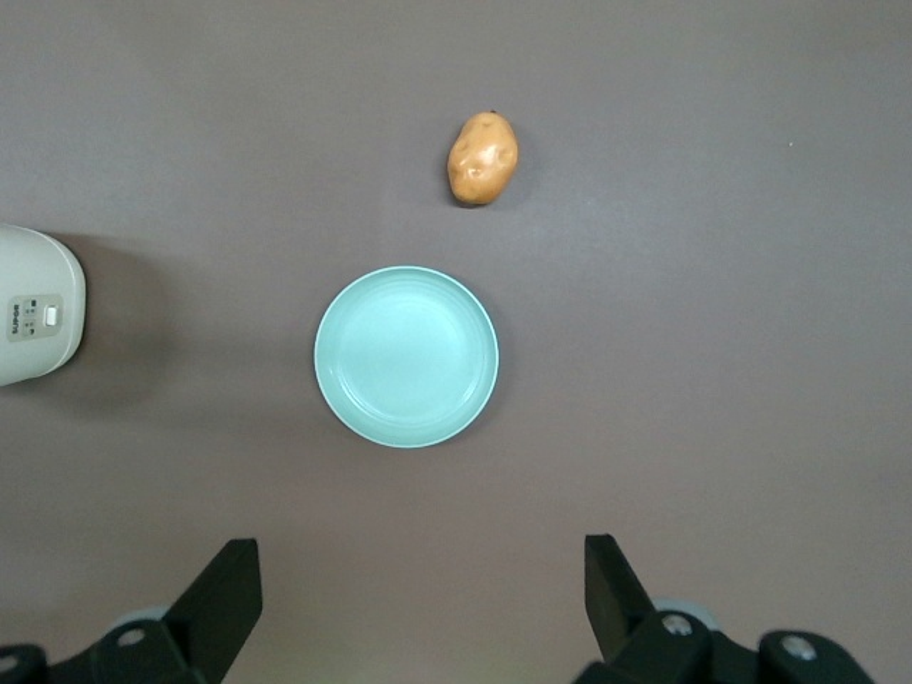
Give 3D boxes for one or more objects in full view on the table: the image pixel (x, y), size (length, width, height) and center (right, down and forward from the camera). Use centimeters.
1. turquoise plate: [406, 356], [19.3, 19.2, 1.9], [-5.2, 1.7, 60.6] cm

